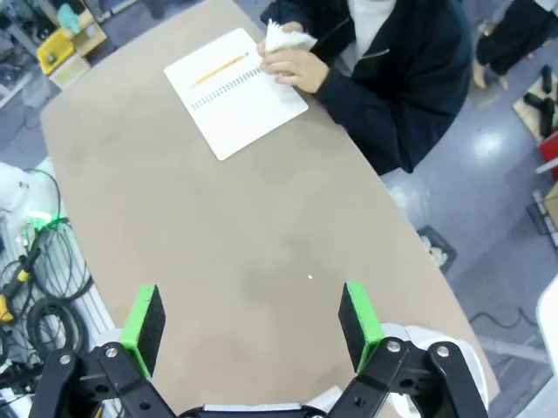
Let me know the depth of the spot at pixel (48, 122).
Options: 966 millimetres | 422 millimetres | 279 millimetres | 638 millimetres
638 millimetres
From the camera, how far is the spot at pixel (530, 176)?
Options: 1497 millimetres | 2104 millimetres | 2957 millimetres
1497 millimetres
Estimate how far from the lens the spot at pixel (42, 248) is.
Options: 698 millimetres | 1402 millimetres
698 millimetres
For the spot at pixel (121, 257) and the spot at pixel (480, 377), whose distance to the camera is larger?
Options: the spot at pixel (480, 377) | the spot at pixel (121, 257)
the spot at pixel (121, 257)
